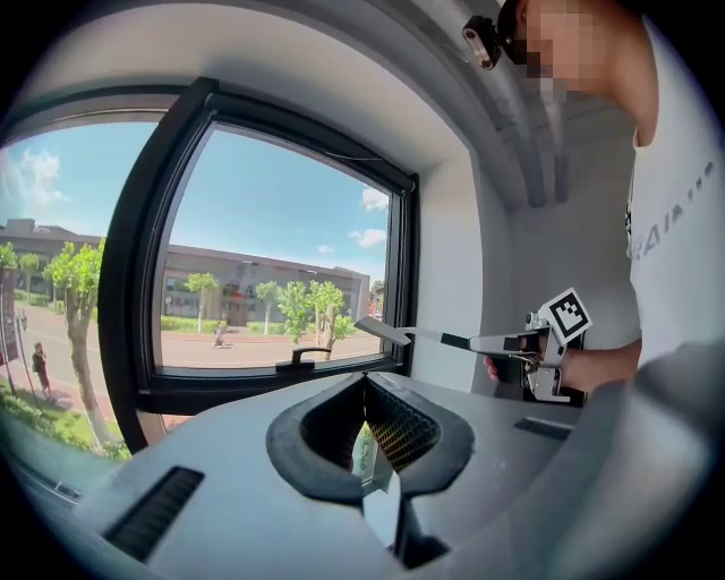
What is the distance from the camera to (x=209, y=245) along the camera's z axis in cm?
35.6

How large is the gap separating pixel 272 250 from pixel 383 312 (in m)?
0.485

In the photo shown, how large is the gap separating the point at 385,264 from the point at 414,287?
154 mm

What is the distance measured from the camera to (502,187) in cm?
93.3

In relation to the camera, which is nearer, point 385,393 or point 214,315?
point 385,393

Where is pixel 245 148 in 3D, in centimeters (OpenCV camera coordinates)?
(-36.0, -42.9, 37.8)

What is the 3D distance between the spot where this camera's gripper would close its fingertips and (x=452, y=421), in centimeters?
6.4

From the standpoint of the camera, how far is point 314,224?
53.7 centimetres

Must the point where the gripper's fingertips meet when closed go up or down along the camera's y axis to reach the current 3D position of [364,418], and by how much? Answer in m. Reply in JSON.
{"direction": "down", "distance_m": 0.033}

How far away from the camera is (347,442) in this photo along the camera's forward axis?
0.081 meters

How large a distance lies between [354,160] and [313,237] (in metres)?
0.326

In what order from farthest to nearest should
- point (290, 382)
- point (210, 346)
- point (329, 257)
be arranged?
point (329, 257), point (290, 382), point (210, 346)

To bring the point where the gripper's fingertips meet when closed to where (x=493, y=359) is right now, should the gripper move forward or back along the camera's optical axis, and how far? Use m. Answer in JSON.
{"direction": "forward", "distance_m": 0.129}

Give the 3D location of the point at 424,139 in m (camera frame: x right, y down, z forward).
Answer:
(0.239, -0.574, 0.519)

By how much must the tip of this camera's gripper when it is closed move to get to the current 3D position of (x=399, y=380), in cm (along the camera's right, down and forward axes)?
(1.4, 0.1, -1.6)

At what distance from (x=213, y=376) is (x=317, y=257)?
460mm

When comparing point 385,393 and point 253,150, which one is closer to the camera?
point 385,393

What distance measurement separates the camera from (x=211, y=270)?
1.170 feet

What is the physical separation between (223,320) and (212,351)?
92mm

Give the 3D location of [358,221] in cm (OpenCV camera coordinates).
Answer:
(-1.5, -25.9, 64.0)

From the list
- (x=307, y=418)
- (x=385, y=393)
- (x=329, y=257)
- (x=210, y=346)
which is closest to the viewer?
(x=307, y=418)

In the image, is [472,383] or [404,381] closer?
[404,381]

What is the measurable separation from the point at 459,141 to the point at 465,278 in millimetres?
536

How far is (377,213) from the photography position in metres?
0.695

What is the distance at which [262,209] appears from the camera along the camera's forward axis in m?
0.436

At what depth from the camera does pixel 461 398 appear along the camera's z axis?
0.068 meters

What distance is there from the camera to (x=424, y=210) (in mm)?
693
